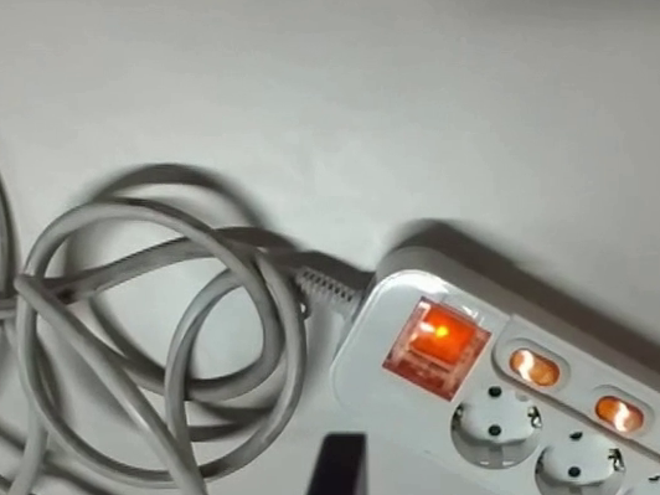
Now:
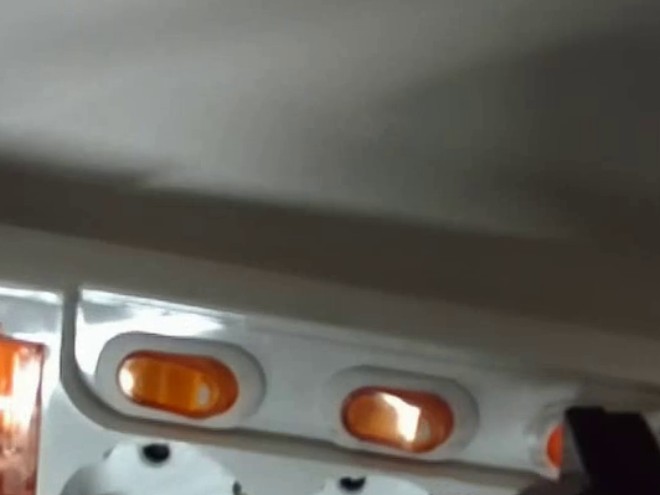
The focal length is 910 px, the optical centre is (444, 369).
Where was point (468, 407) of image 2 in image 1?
[650, 419]
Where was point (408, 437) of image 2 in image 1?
[619, 424]
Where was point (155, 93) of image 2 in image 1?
[553, 232]
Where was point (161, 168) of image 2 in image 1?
[541, 263]
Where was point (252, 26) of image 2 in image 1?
[609, 218]
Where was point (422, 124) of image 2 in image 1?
out of view
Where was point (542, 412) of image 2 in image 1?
out of view
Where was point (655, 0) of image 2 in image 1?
out of view
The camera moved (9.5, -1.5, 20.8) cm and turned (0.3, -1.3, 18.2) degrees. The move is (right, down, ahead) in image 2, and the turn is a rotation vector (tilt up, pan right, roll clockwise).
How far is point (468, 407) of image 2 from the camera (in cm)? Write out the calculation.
In image 1: (650, 419)
Lens distortion: small
Corrected for the turn = (650, 419) rotated by (-0.3, 1.3, -18.2) degrees = (678, 353)
Shift in x = 678 − 468 = 210 px
Pixels from centre = 678 − 444 = 234 px
Depth = (focal length × move right − pixels from centre × move ahead) ÷ shift = (910 × 9.5 − 234 × 20.8) ÷ 210 = (8645 − 4867.2) ÷ 210 = 3777.8 ÷ 210 = 18.0 cm
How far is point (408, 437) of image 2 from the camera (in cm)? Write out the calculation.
In image 1: (619, 424)
Lens distortion: small
Corrected for the turn = (619, 424) rotated by (-0.3, 1.3, -18.2) degrees = (649, 368)
Shift in x = 649 − 408 = 241 px
Pixels from centre = 649 − 444 = 205 px
Depth = (focal length × move right − pixels from centre × move ahead) ÷ shift = (910 × 9.5 − 205 × 20.8) ÷ 241 = (8645 − 4264) ÷ 241 = 4381 ÷ 241 = 18.2 cm
